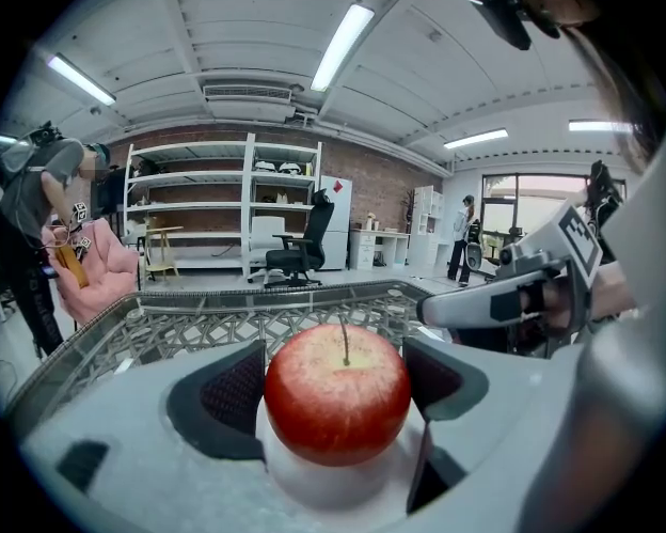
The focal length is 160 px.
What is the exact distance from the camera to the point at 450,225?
151.67 inches

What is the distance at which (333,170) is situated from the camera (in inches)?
111.93

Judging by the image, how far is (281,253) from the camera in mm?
1624

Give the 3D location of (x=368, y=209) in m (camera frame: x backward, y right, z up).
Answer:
(-3.329, 0.781, 1.239)

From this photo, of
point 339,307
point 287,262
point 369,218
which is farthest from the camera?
point 369,218

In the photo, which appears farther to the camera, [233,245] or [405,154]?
[405,154]

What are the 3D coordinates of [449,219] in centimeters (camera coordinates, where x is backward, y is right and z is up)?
(-385.7, 334.1, 132.4)

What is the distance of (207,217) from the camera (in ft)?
7.443

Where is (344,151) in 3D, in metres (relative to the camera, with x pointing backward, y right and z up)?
(-2.797, 0.221, 2.332)

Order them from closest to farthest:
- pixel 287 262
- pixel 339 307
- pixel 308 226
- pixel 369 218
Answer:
pixel 339 307, pixel 287 262, pixel 308 226, pixel 369 218

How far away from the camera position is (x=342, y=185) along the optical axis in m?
2.368

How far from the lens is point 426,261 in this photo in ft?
11.338

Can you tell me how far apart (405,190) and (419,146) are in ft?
3.889

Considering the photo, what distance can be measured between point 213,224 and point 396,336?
3121 millimetres

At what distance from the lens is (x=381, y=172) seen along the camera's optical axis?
318.9 centimetres

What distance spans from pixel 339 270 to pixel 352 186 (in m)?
1.768

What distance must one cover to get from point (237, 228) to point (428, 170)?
4.799 metres

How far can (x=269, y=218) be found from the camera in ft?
6.849

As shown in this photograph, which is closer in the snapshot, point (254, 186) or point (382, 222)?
point (254, 186)

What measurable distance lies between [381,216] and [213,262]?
3395 millimetres

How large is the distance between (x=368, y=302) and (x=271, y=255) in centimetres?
140.3

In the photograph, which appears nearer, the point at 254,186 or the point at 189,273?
the point at 189,273

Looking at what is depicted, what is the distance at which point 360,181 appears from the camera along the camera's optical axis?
3.085 metres
